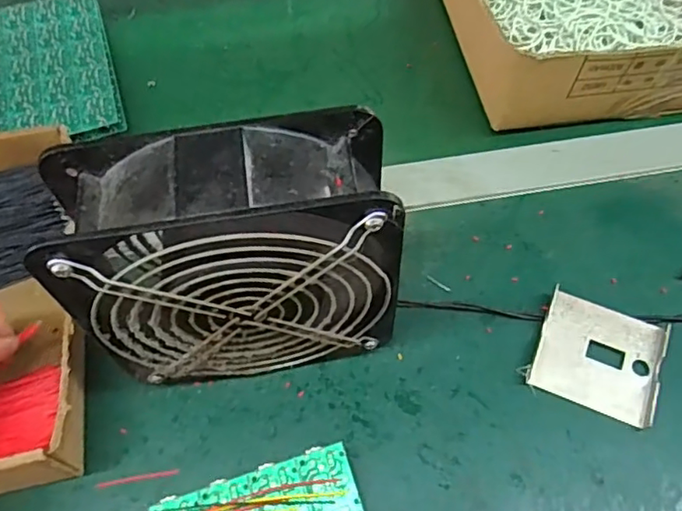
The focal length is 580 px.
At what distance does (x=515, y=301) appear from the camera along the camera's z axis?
14.46 inches

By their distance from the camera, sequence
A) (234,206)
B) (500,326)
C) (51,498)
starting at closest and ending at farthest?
(234,206), (51,498), (500,326)

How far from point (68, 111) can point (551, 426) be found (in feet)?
1.321

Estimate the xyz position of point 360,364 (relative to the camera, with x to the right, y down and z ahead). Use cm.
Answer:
(1.2, 6.5, 34.8)

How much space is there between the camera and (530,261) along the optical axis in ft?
1.257

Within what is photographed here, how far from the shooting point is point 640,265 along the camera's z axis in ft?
1.254

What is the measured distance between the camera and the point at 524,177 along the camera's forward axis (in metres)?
0.422

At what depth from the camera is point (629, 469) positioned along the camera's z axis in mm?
315

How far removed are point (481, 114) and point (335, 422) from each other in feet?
0.888

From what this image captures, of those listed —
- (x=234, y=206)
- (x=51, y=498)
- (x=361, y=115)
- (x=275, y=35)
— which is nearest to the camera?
(x=234, y=206)

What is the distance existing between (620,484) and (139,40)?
0.512 meters

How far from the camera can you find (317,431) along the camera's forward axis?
1.076ft

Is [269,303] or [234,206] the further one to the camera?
[269,303]

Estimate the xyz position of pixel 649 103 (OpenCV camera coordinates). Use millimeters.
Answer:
(237, -116, 448)

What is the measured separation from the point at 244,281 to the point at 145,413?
0.436 feet

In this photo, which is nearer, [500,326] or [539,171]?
[500,326]

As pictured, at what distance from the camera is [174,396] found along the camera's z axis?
0.341 metres

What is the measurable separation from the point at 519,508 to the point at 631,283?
16.2 centimetres

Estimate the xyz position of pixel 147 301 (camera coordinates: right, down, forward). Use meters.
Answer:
(-0.085, 0.020, 0.257)

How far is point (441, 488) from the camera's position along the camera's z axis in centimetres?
31.0

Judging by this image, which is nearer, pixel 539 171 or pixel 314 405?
pixel 314 405

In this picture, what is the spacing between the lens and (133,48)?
1.726 ft

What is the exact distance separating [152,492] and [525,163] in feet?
1.082
